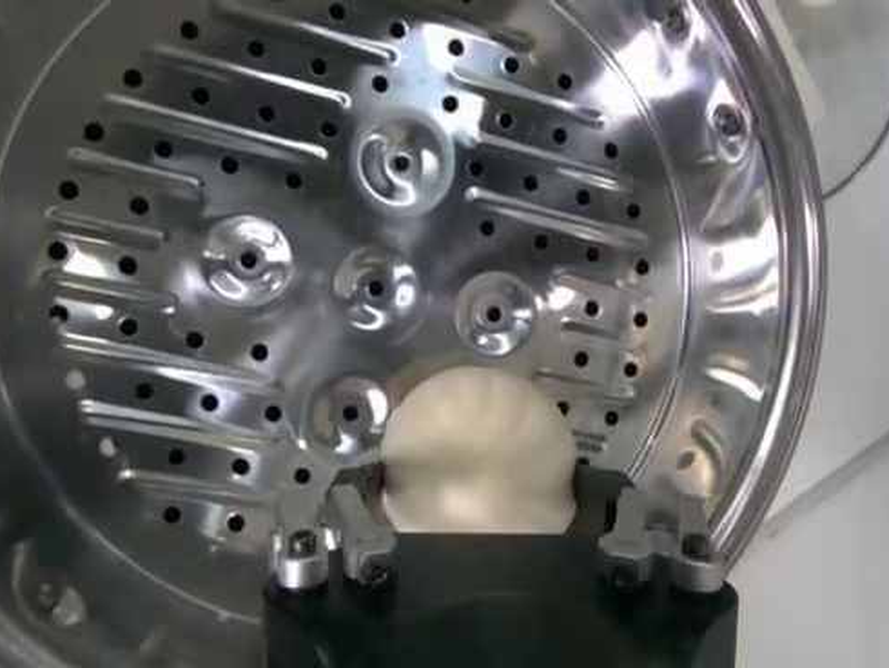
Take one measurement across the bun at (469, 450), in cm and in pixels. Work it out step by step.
Actual size ≈ 7.5 cm
Opposite edges: (381, 450), (574, 450)
Size in pixels = 574 − 381 = 193 px
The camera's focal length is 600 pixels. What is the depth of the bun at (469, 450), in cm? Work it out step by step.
Depth = focal length × actual size ÷ size in pixels = 600 × 7.5 ÷ 193 = 23.3 cm
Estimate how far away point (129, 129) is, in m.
0.223
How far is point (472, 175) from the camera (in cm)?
25.1
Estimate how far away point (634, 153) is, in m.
0.261
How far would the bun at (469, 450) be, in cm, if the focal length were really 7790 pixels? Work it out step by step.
Depth = focal length × actual size ÷ size in pixels = 7790 × 7.5 ÷ 193 = 302.7 cm
